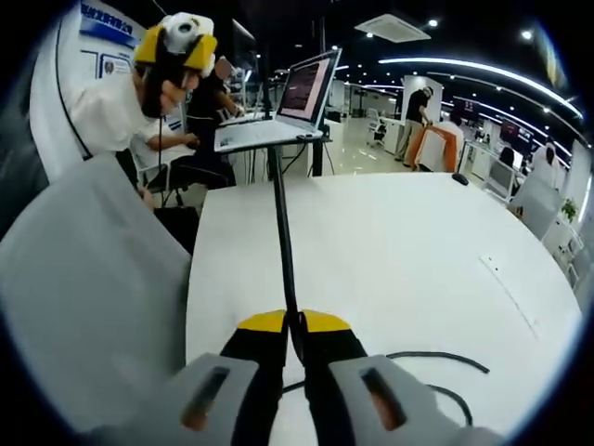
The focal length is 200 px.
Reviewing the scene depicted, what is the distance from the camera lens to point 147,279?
8.06 inches

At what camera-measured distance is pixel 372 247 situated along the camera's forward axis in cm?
33.7

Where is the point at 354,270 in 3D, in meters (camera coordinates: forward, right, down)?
(0.294, 0.091, 0.075)

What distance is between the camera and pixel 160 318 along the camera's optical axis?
19.7 cm

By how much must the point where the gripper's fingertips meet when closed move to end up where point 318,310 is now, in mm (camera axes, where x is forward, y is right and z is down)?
(113, 25, 53)

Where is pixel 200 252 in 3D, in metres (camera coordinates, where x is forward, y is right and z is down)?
(0.323, -0.176, 0.052)

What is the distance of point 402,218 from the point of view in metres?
0.41

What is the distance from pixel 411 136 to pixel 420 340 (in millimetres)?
3634

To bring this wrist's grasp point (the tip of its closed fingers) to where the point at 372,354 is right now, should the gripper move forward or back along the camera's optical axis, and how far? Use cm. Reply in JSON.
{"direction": "forward", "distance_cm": 5.5}

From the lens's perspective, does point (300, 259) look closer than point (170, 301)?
No

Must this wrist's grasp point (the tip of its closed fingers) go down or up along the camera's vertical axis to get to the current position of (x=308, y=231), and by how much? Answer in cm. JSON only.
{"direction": "up", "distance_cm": 4.6}

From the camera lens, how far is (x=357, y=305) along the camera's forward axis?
242 millimetres

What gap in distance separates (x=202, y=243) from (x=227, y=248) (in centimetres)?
5.6

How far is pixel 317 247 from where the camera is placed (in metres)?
0.34

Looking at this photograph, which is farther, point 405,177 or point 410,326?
point 405,177

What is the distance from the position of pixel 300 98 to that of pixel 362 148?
12.594 ft

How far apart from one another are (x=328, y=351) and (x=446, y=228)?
0.48 metres

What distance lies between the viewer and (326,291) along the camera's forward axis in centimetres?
26.4

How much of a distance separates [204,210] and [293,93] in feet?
1.53

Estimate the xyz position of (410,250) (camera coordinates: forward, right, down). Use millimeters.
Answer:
(328, 219, 51)

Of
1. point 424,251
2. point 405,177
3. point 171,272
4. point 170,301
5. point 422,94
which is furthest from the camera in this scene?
point 422,94

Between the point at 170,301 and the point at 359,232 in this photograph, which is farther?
the point at 359,232

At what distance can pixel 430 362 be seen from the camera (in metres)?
0.15

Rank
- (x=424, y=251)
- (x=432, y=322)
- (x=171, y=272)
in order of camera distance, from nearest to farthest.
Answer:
(x=432, y=322) → (x=171, y=272) → (x=424, y=251)

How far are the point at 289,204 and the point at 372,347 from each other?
0.34m

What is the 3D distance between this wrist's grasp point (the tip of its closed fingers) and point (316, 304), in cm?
13.1

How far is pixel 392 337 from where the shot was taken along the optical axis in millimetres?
197
